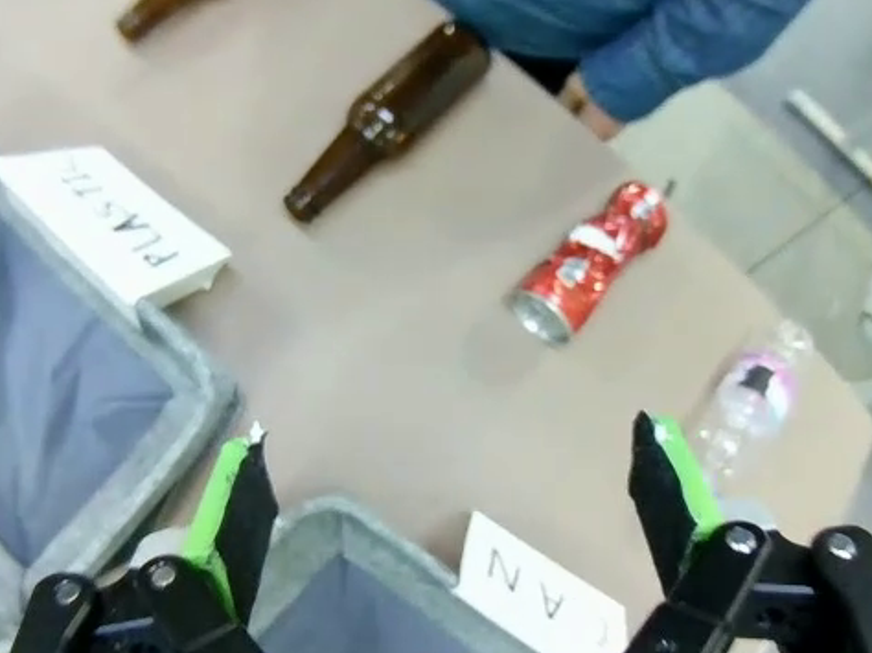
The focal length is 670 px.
the red can at [591, 262], width
roughly 0.045 m
How far does the red can at [591, 262] extend at its longest?
0.139 m or so.
